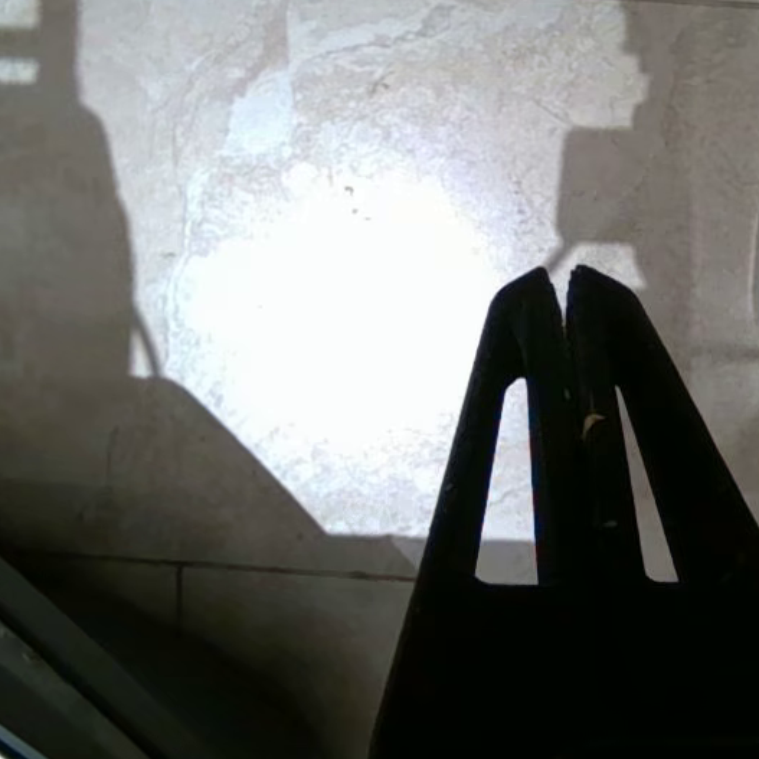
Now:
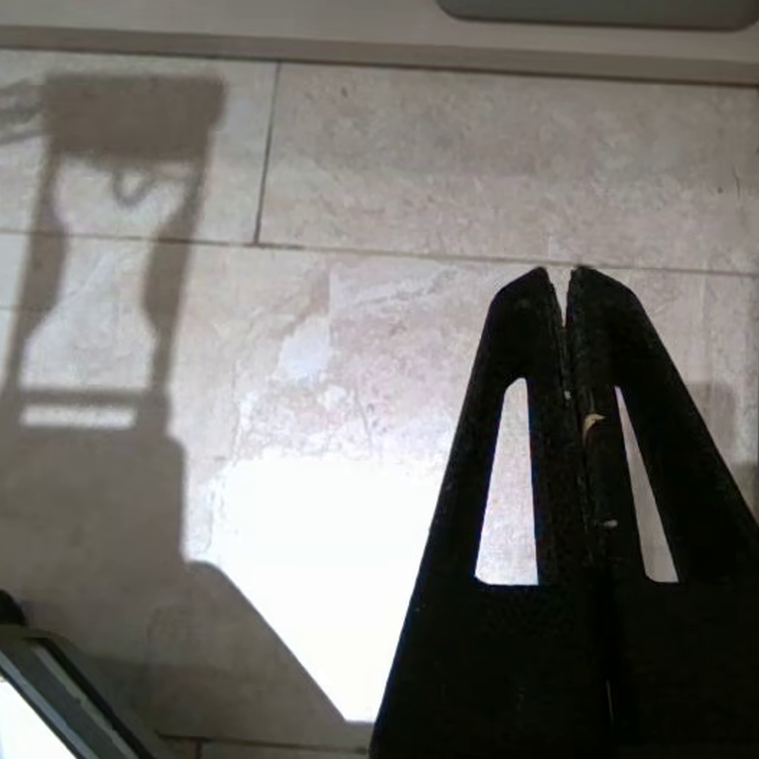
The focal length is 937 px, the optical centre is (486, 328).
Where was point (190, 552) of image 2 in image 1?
[144, 366]
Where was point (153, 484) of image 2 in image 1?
[90, 286]
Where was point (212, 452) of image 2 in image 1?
[158, 248]
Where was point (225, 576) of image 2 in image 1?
[188, 393]
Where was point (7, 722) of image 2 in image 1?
out of view
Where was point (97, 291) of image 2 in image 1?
out of view
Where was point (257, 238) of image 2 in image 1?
out of view
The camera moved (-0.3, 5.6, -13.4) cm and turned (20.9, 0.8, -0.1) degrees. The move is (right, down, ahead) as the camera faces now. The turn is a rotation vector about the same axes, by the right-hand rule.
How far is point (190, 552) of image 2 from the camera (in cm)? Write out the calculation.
Same point in image 1: (144, 366)
Lens distortion: small
Corrected for the turn = (144, 366) rotated by (-20.9, -0.8, 0.1) degrees = (98, 731)
Parallax in y = 731 - 552 = 179 px
Pixels from centre = 731 - 328 = 403 px
Depth = (focal length · move down - pixels from centre · move ahead) / parallax = (937 · 5.6 - 403 · (-13.4)) / 179 = (5247.2 - (-5400.2)) / 179 = 10647.4 / 179 = 59.5 cm
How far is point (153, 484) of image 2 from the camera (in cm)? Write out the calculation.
Same point in image 1: (90, 286)
Lens distortion: small
Corrected for the turn = (90, 286) rotated by (-20.9, -0.8, 0.1) degrees = (53, 639)
Parallax in y = 639 - 484 = 155 px
Pixels from centre = 639 - 328 = 311 px
Depth = (focal length · move down - pixels from centre · move ahead) / parallax = (937 · 5.6 - 311 · (-13.4)) / 155 = (5247.2 - (-4167.4)) / 155 = 9414.6 / 155 = 60.7 cm
